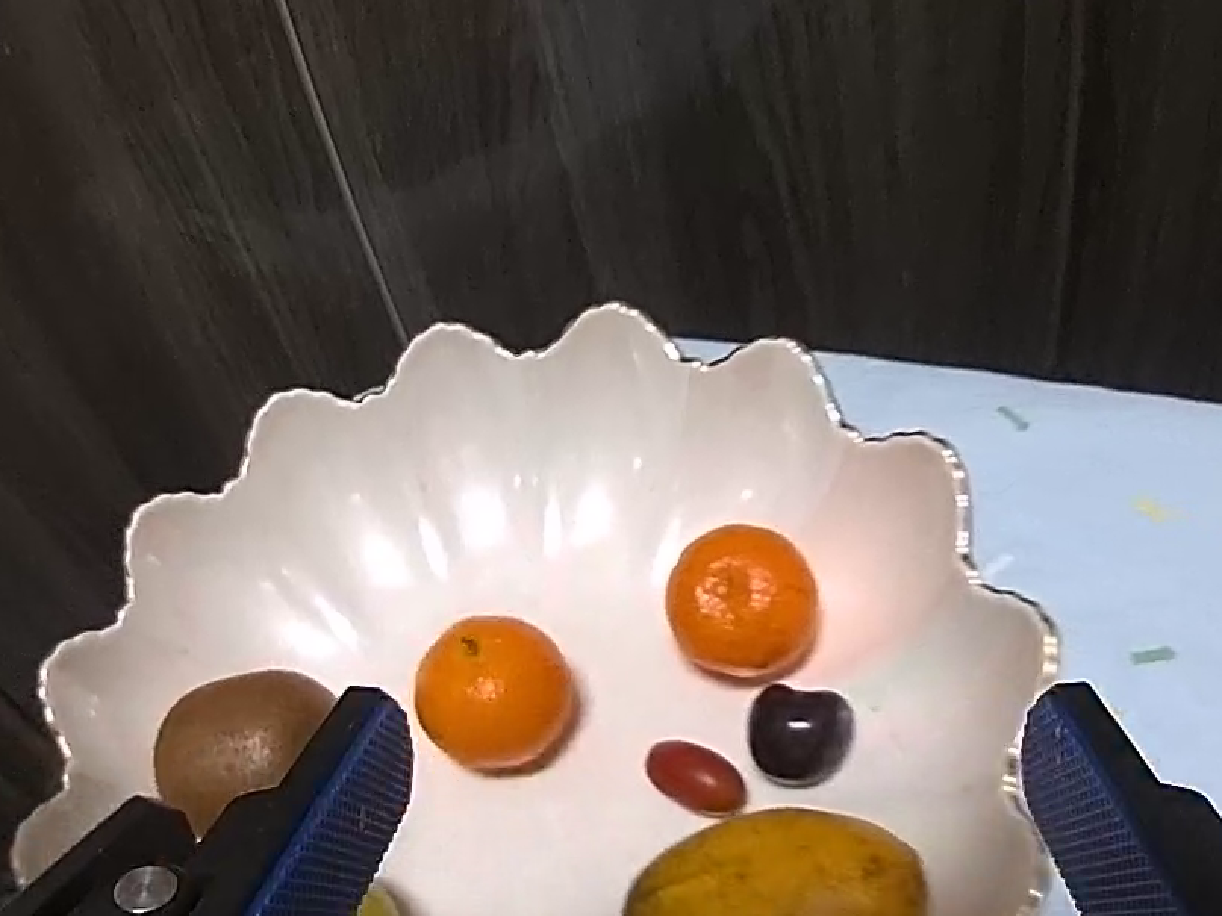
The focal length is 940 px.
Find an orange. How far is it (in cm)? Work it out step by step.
Position in the image: (739, 591)
Endpoints: (741, 524), (741, 679)
Span in pixels = 679 − 524 = 155 px
Actual span ≈ 4.5 cm
Distance from the camera = focal length × actual span / span in pixels = 940 × 4.5 / 155 = 27.3 cm
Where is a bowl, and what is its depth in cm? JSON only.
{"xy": [545, 488], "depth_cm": 32.3}
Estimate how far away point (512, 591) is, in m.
0.319
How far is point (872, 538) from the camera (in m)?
0.272
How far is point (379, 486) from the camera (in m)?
0.316
